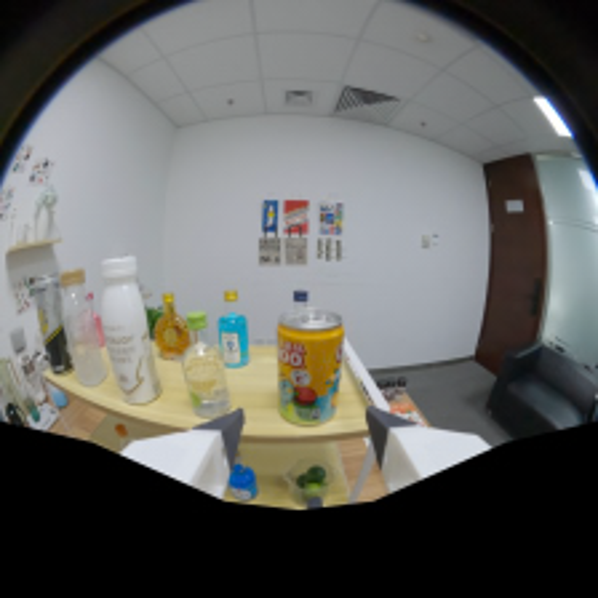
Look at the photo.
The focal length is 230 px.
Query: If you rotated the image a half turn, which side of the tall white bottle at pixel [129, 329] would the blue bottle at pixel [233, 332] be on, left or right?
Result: left
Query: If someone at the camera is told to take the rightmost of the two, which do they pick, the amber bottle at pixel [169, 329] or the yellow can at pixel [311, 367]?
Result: the yellow can
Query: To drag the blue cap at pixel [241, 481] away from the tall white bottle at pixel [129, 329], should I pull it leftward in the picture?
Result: no
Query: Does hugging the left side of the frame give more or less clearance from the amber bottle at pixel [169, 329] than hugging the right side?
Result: less
